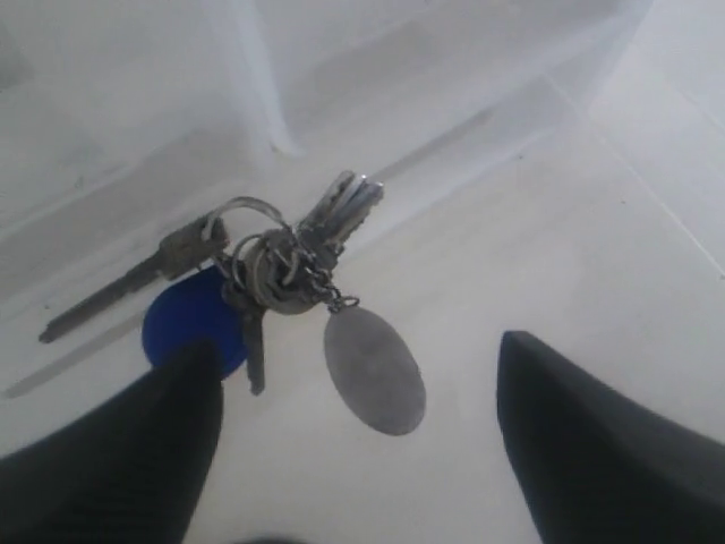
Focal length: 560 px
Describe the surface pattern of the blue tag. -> Plain, solid blue
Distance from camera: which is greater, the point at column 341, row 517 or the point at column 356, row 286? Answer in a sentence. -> Given the point at column 341, row 517 and the point at column 356, row 286, the farther one from the lens is the point at column 356, row 286.
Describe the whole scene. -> A bunch of metal keys on rings lies on a pale, whitish surface beside a raised ledge or wall. A blue rounded tag and a grey oval tag are attached to the bunch. Two dark, blurry gripper fingers reach in from the lower left and right.
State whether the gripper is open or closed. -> Open
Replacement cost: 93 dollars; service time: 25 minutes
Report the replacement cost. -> 93 dollars
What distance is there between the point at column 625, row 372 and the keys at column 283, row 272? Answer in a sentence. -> The keys at column 283, row 272 lies at a distance from the point at column 625, row 372 of about 166 mm.
